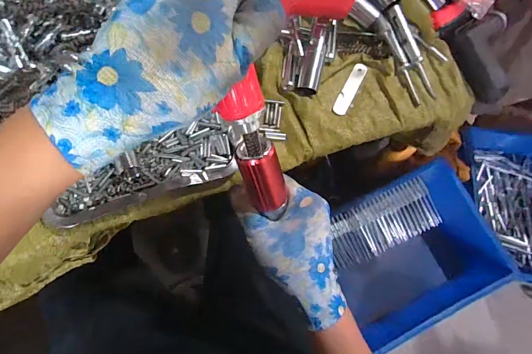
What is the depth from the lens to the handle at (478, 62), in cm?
46.3
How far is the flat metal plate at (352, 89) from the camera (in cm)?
47.5
